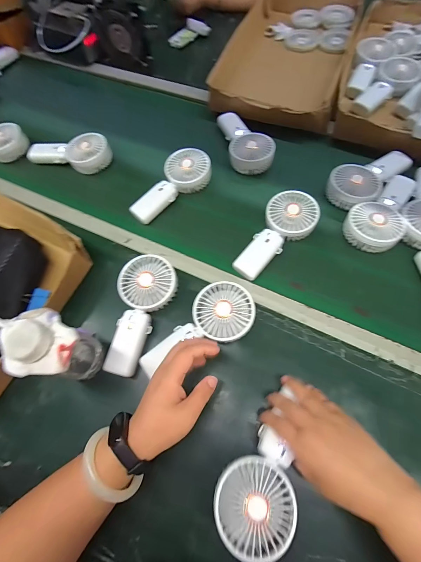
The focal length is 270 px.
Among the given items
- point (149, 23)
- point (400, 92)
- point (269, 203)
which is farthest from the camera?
point (149, 23)

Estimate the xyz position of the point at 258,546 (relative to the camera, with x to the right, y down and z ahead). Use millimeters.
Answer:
(49, 270, 278)

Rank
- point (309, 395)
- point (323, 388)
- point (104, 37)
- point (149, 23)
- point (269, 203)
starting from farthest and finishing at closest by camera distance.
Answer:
point (149, 23) > point (104, 37) > point (269, 203) > point (323, 388) > point (309, 395)

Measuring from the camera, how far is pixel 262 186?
1.802 ft

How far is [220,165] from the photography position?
1.903 ft

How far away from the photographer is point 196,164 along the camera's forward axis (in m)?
0.532

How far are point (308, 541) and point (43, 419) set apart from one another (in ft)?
1.244

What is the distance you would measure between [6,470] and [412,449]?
54.3 centimetres

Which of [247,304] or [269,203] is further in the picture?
[269,203]

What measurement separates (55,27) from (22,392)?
0.912 meters

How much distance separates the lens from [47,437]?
1.269 ft

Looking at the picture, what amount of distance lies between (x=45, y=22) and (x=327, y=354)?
1.051m

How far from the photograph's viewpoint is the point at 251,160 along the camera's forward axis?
0.541 meters

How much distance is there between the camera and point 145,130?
863 millimetres

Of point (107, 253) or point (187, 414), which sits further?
point (107, 253)

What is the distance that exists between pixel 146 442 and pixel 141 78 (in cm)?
90.0

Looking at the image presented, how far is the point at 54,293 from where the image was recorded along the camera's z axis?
419 millimetres

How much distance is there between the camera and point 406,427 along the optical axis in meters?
0.362

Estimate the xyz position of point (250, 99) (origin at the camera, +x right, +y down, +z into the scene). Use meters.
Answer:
(0.084, -0.385, 0.580)

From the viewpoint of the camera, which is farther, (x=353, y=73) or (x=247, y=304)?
(x=353, y=73)

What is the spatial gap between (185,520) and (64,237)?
0.438m

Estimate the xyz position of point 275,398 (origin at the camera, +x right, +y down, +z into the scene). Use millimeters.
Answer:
(84, 151, 351)

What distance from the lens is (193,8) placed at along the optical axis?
83.5cm
